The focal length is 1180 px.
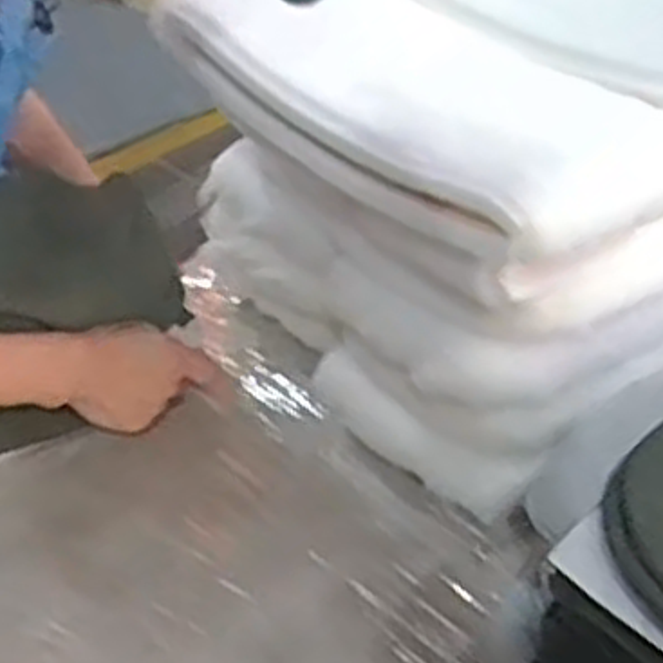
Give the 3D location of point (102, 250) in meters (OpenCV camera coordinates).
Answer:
(-0.192, -0.069, 1.001)

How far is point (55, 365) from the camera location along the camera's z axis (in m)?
0.970

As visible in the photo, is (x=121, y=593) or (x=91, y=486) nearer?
(x=121, y=593)

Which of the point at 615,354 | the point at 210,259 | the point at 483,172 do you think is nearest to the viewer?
the point at 483,172

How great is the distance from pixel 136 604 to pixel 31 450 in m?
0.197

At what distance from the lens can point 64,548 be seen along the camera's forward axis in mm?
969

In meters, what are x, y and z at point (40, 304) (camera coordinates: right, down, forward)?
(-0.246, -0.024, 1.017)

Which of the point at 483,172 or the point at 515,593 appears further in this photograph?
the point at 515,593

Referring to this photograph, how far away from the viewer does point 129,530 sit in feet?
3.232

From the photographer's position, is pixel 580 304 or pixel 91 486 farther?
pixel 91 486

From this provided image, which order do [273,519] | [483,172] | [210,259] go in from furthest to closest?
[210,259] → [273,519] → [483,172]

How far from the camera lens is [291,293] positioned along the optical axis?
1049mm

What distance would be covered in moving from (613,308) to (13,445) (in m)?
0.503

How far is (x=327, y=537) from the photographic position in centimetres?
96.6

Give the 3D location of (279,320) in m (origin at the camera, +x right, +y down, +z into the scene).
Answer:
(-0.050, -0.011, 1.137)

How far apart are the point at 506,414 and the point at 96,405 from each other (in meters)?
0.353

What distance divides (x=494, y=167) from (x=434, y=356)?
197mm

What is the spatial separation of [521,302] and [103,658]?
40.2cm

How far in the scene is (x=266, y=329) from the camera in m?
1.141

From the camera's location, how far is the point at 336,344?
3.397ft

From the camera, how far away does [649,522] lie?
0.735 m

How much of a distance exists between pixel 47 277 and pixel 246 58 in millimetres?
256

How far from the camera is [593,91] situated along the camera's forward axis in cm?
86.0
